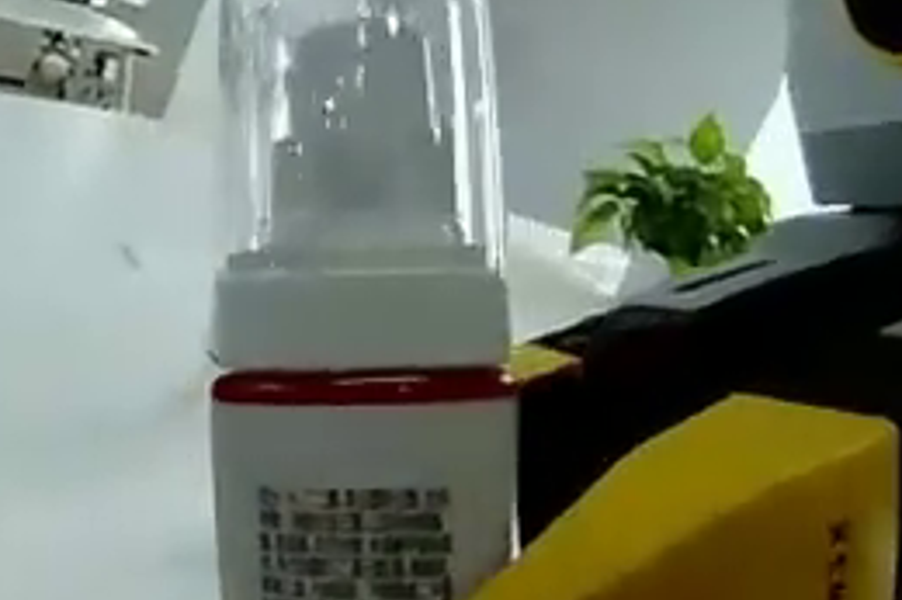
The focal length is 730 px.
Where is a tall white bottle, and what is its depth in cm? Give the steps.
Position in the image: (366, 400)
Endpoints: (216, 482), (511, 482)
Apparent span = 511 - 216 = 295 px
Real span ≈ 2.6 cm
Depth = focal length · real span / apparent span = 730 · 2.6 / 295 = 6.4 cm
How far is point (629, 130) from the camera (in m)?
2.644
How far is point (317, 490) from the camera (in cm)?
6.2
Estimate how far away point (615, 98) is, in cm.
268.1
